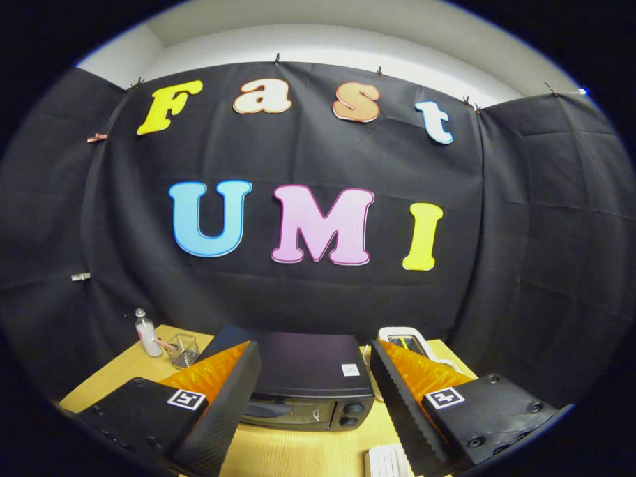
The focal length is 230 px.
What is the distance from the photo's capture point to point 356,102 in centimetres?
78.3

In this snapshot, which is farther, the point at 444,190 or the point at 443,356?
the point at 444,190

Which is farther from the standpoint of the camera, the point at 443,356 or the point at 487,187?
the point at 487,187

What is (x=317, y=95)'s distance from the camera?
75.8 cm

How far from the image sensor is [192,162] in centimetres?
73.5

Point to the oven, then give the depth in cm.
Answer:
[308, 382], 31.8 cm

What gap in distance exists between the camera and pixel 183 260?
30.21 inches

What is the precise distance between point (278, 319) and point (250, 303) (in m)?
0.13

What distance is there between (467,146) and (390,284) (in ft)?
2.82

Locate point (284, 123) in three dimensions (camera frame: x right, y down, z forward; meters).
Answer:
(-0.126, -0.507, 0.761)

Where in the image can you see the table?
[294, 459]

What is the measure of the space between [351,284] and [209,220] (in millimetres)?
597

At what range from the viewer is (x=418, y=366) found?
0.306 ft

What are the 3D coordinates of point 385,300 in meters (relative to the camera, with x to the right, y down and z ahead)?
(0.270, 0.280, 0.855)

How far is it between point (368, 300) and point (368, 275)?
117 millimetres

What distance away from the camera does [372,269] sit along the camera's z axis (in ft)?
2.75

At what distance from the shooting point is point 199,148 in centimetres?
73.3

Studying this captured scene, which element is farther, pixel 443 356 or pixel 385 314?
pixel 385 314

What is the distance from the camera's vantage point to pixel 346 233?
0.82 m
